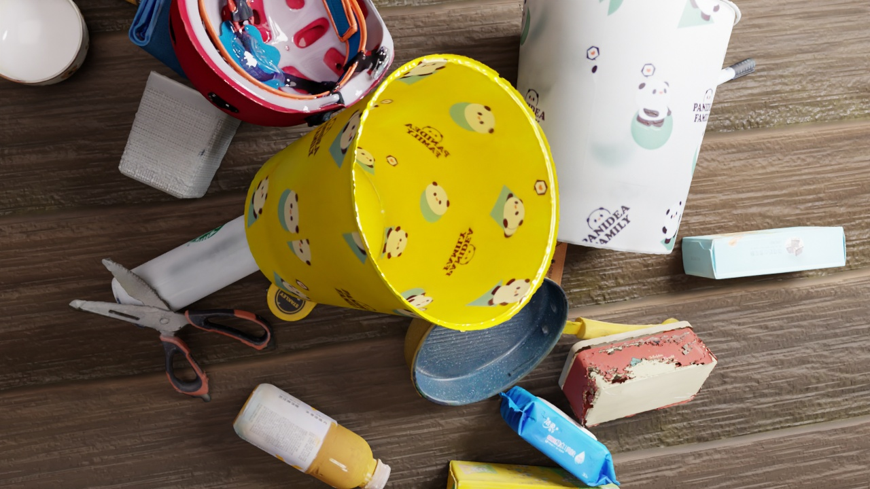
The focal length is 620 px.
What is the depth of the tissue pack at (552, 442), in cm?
75.3
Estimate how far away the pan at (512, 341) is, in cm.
73.1
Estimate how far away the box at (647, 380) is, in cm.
73.6
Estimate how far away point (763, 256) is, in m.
0.757
